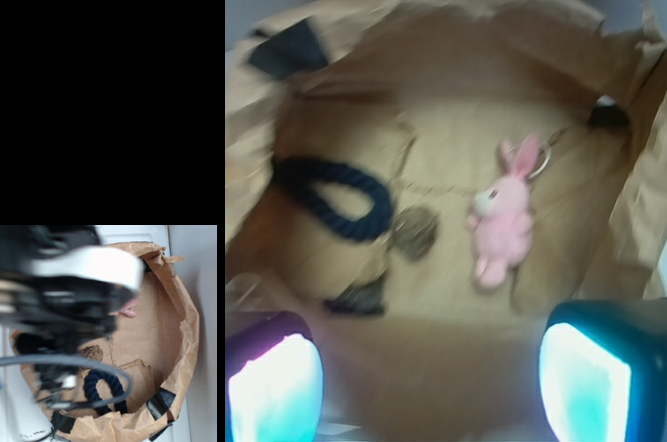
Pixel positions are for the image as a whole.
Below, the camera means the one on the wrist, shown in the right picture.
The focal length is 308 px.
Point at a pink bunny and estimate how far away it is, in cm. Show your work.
Pixel: (501, 219)
Edge pixels: (493, 288), (507, 143)
Apparent size = sqrt((507 - 493)^2 + (288 - 143)^2) = 146 px
Real size ≈ 10.8 cm
Distance from the camera = focal length * real size / apparent size = 308 * 10.8 / 146 = 22.8 cm
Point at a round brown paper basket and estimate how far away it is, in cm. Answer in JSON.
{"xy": [655, 182], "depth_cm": 13.6}
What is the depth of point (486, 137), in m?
0.24
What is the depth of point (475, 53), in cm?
20.7
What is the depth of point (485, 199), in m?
0.21
